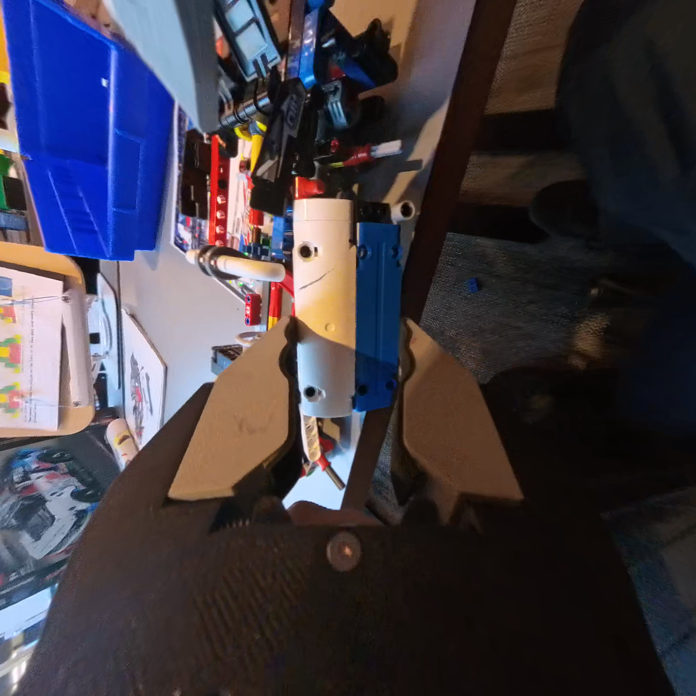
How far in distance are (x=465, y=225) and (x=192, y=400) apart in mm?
821

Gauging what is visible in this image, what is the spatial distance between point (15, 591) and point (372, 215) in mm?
1131

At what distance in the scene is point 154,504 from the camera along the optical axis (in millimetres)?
60

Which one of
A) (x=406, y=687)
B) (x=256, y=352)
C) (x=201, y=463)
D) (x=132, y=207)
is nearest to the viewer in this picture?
(x=406, y=687)

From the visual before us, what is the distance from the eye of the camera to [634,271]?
1.816 feet

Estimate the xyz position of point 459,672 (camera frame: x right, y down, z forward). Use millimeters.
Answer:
(15, 43, 38)

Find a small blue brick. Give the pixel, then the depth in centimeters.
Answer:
(472, 285), 76.6 centimeters

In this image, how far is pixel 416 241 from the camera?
14.3cm

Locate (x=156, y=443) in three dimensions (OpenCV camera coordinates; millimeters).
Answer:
(-48, 24, 72)

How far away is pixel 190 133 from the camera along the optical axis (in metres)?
0.154

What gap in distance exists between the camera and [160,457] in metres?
0.070

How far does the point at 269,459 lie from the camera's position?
69mm

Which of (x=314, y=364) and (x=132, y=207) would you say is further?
(x=132, y=207)

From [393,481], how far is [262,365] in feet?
0.181

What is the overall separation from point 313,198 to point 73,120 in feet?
1.912

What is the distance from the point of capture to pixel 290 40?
11.2cm

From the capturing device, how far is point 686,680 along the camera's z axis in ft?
0.559

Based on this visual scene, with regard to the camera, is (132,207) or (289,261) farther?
(132,207)
